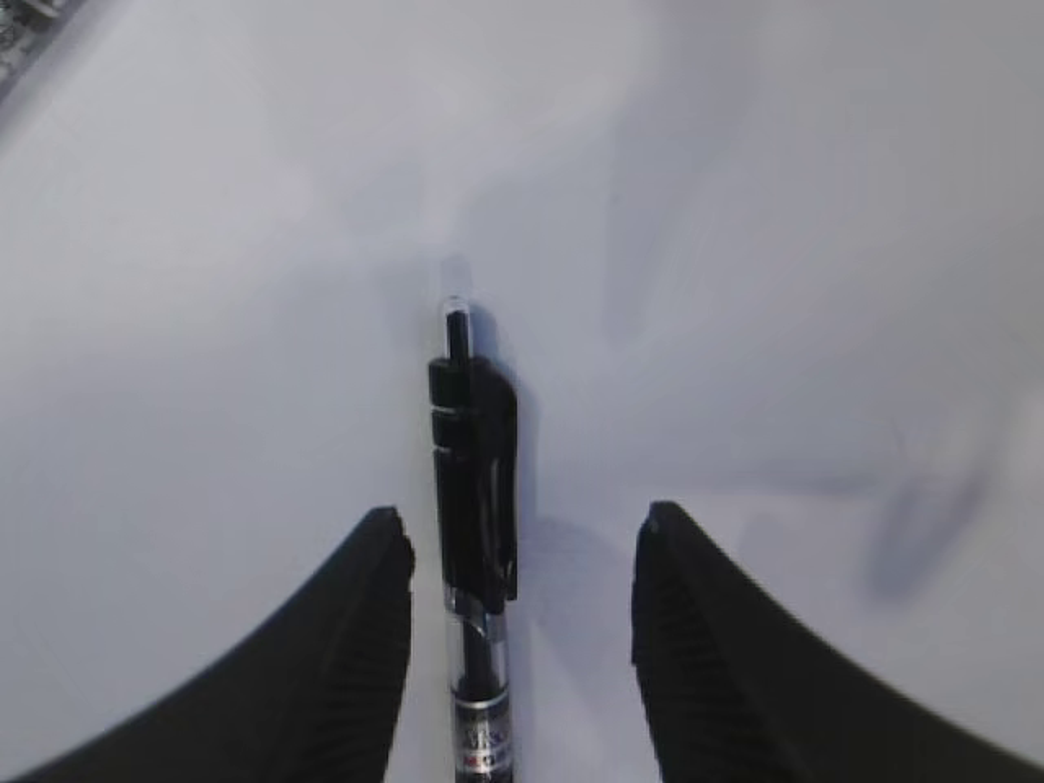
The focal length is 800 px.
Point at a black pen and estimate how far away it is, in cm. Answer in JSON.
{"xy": [473, 398], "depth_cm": 14.6}
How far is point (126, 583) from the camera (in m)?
0.162
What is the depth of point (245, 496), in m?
0.158
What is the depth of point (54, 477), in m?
0.157
